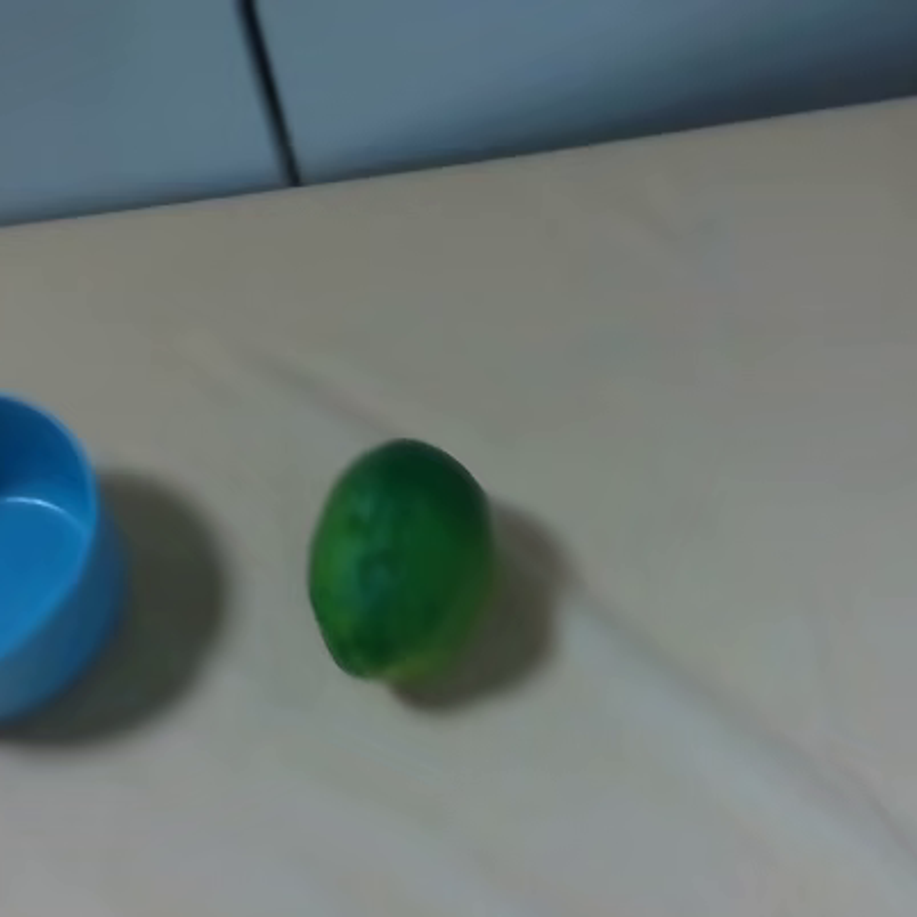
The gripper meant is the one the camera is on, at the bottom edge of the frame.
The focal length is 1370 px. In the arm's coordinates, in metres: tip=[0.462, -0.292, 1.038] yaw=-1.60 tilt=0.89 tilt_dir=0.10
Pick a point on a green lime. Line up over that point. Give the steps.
Green lime: pixel (400, 560)
Going straight down, the gripper lands: below the image
Gap right in the image ≈ -0.058 m
Gap up in the image ≈ 0.172 m
Image right, in the arm's axes = (cos(yaw), sin(yaw)) = (cos(-1.60), sin(-1.60)) = (-0.029, -1.000)
Image up, in the arm's axes = (-sin(yaw), cos(yaw)) = (1.000, -0.029)
Move = gap right × image right + gap up × image up = -0.058 × (-0.029, -1.000) + 0.172 × (1.000, -0.029) = (0.174, 0.053) m
Target = tip + move = (0.462, -0.292) + (0.174, 0.053) = (0.636, -0.239) m
Distance to move = √(0.174² + 0.053²) = 0.182 m
Lined up before the move (within 0.02 m)? 0.182 ≥ 0.02, so no
